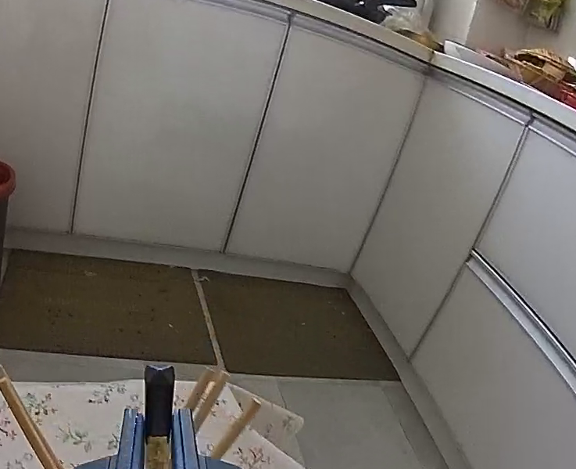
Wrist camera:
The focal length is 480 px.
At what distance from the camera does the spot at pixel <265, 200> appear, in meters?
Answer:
about 1.254 meters
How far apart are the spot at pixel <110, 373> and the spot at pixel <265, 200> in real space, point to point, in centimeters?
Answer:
about 59.6 centimeters
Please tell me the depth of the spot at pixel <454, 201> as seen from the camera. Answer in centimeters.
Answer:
about 109.6 centimeters
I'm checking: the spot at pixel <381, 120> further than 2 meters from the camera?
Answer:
nope
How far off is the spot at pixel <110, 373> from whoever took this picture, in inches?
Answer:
about 34.6 inches
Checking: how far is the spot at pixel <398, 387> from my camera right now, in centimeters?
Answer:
about 119.3 centimeters
